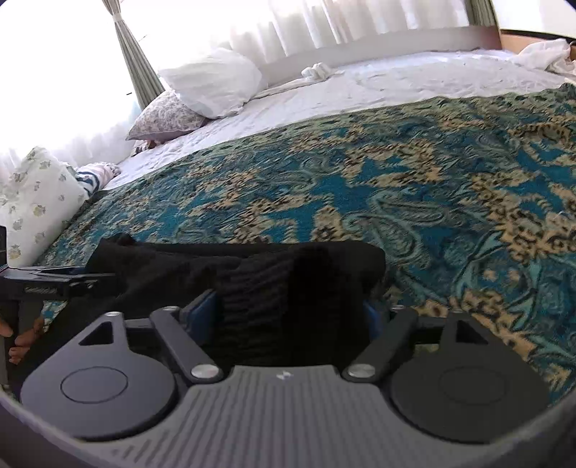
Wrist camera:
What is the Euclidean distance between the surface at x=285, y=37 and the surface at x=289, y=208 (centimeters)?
About 151.6 cm.
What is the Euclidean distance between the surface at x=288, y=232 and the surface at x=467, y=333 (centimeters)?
About 17.9 cm.
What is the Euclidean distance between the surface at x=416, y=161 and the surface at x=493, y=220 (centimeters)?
About 12.2 cm.
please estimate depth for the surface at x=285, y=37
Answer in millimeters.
About 1299 mm.
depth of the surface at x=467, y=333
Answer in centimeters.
About 6.7 cm.
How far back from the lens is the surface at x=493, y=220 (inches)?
About 6.1 in.
